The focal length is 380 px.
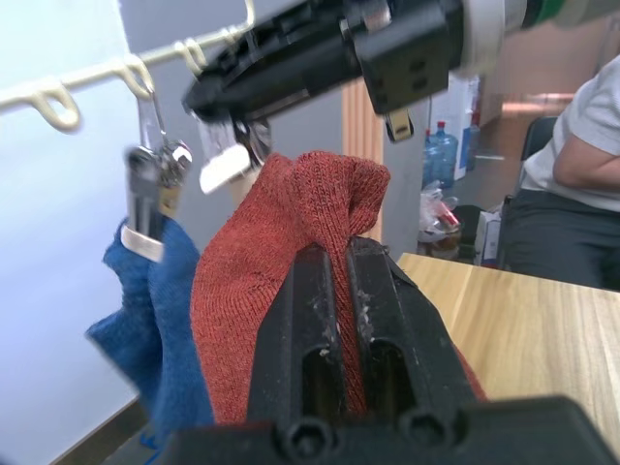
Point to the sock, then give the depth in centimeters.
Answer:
(280, 233), 10.8 centimeters

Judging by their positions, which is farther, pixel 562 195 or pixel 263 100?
pixel 562 195

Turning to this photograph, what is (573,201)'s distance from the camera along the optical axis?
0.922 metres

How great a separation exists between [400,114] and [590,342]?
0.368m

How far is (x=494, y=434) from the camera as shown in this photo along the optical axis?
0.158 ft

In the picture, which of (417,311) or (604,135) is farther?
(604,135)

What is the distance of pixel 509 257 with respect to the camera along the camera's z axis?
958mm

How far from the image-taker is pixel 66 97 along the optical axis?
0.490 feet

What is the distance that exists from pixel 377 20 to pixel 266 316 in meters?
0.092

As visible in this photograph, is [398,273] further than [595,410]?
No

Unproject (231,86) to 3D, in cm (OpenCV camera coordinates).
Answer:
(-2.9, -5.2, 13.7)

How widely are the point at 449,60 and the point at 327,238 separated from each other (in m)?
0.075

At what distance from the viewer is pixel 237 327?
0.102 meters

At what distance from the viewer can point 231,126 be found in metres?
0.141

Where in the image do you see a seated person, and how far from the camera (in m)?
(572,145), 0.864 m

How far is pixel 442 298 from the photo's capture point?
449mm

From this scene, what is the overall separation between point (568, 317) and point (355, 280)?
43.8 cm

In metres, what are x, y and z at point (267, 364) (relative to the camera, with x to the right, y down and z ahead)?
(-0.007, 0.022, 0.064)

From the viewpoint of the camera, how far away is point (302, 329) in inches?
2.62
